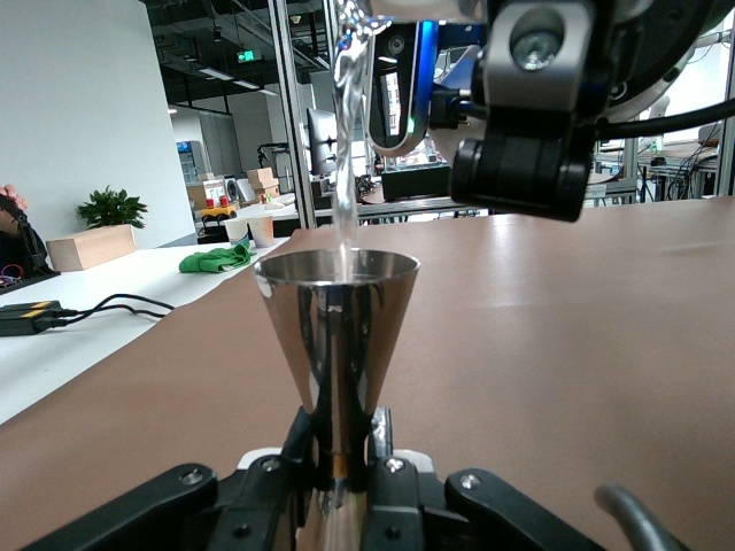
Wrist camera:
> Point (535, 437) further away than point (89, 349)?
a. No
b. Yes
a.
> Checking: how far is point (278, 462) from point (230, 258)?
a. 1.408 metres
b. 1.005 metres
b.
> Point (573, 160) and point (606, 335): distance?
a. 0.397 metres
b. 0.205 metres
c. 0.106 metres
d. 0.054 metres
a.
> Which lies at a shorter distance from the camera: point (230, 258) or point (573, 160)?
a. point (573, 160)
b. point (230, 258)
a.
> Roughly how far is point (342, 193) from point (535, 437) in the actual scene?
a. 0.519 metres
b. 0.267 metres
b.
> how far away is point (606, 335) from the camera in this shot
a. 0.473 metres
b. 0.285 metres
a.
